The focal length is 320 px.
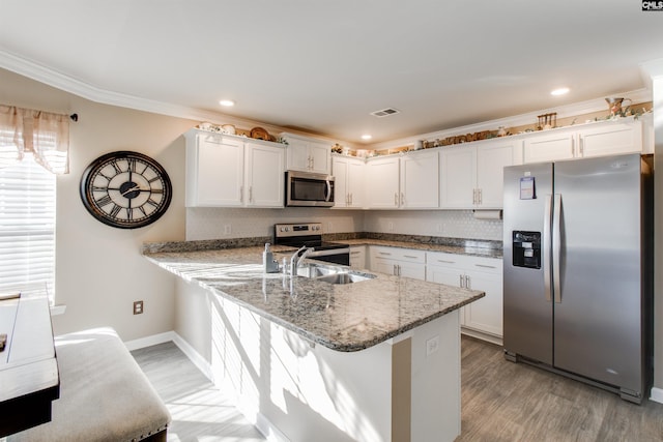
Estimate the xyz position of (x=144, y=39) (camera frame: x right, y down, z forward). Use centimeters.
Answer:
(-121, -118, 208)

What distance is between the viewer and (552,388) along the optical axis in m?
2.48

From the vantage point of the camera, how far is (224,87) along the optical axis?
9.39 feet

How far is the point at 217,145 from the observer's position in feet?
11.1

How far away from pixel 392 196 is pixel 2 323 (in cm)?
402

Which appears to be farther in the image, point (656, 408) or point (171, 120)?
point (171, 120)

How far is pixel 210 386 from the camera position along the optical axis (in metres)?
2.51

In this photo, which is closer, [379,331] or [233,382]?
[379,331]

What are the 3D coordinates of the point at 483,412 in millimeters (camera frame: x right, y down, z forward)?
(1030, 1301, 2176)

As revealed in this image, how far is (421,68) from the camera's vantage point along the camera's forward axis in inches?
97.3

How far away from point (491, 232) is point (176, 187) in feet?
12.0

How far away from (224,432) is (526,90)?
358 centimetres

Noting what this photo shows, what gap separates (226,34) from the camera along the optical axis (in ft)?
6.61

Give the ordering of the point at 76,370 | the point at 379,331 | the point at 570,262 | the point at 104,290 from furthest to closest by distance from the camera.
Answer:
the point at 104,290 > the point at 570,262 > the point at 76,370 > the point at 379,331

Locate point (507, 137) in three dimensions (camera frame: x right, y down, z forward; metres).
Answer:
(1.91, -0.91, 3.48)

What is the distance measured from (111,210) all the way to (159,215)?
41 cm

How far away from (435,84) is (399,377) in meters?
2.41

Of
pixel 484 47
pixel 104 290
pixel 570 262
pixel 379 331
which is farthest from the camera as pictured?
pixel 104 290

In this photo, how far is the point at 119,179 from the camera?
3057 mm

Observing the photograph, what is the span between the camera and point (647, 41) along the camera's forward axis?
2057mm

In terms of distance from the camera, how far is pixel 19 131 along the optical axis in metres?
2.51

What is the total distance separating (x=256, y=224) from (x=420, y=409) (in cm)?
303

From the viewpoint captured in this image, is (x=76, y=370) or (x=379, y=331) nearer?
(x=379, y=331)
